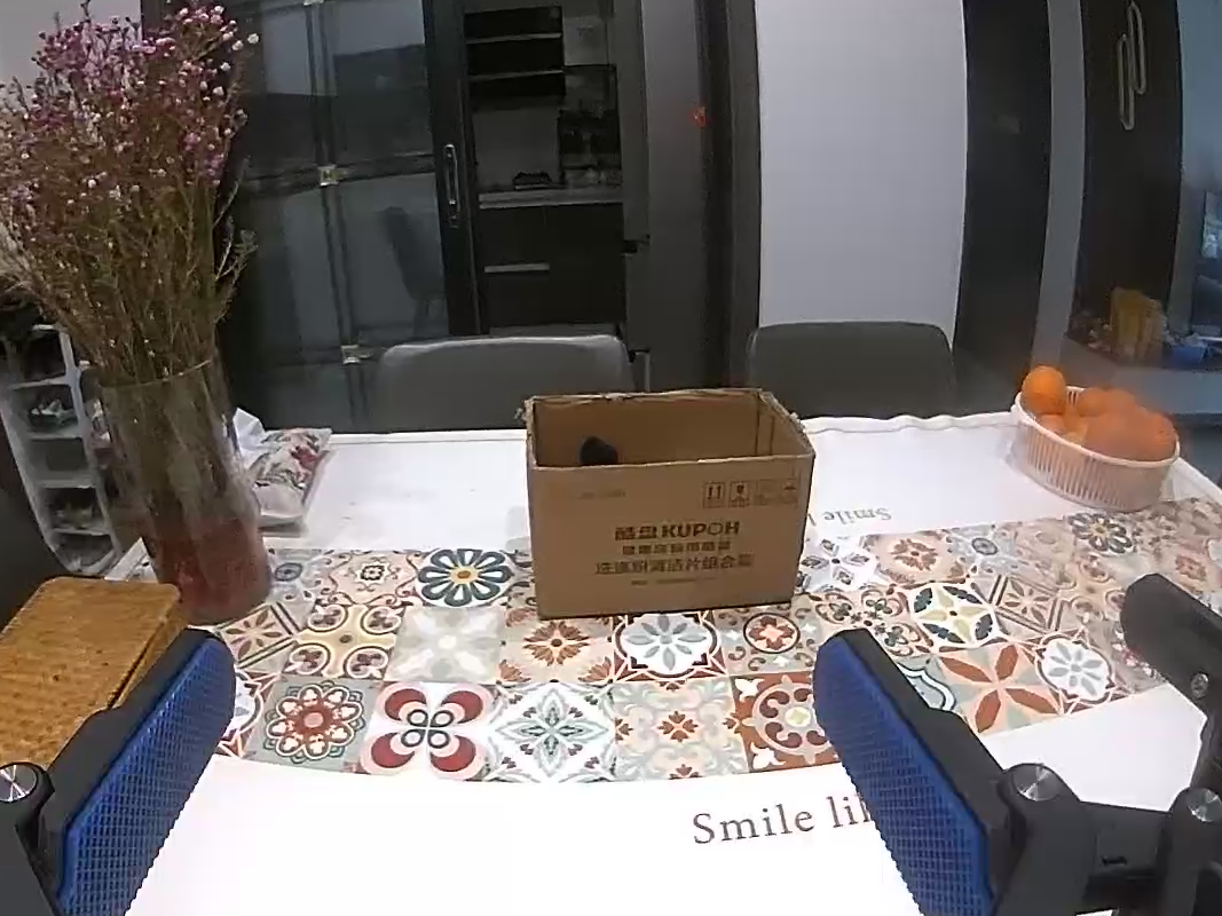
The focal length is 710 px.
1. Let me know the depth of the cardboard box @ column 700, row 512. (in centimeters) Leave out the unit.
54.8
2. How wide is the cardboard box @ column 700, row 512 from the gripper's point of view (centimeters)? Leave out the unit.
22.8
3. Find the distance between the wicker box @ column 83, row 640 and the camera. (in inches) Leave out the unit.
17.5
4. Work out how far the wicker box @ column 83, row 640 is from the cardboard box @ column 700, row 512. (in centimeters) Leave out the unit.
49.5
